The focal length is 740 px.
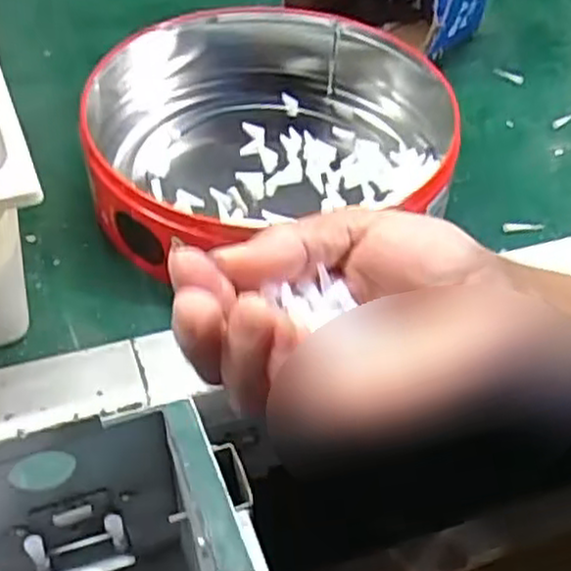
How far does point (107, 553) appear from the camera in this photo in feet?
0.90

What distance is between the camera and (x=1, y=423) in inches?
14.55

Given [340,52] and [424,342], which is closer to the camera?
[424,342]

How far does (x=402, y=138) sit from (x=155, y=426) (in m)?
0.37

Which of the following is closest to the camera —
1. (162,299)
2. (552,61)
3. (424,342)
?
(424,342)

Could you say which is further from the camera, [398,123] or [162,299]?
[398,123]

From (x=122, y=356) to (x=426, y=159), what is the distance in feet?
0.89

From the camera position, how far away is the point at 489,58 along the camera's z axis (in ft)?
2.13

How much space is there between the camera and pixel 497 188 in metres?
0.54

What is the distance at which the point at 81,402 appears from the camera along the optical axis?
0.38m

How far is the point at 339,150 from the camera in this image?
55.0 centimetres

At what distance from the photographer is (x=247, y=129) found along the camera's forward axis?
559 mm

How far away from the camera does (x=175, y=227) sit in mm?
417

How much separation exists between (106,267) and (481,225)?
25.0 cm

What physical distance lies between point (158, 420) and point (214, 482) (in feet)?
0.36

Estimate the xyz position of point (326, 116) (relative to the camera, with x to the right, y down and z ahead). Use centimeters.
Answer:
(3.2, -12.9, 58.3)

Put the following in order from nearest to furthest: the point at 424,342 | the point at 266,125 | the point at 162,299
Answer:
1. the point at 424,342
2. the point at 162,299
3. the point at 266,125

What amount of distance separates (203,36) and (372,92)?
14.0 centimetres

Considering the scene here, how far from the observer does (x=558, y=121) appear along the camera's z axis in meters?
0.59

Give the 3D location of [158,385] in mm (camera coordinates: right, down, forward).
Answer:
(-68, 53, 389)

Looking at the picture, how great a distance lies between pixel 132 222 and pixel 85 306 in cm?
5.8

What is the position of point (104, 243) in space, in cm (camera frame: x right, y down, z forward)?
(-11.8, -2.6, 48.5)

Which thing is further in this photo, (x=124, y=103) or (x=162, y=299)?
(x=124, y=103)
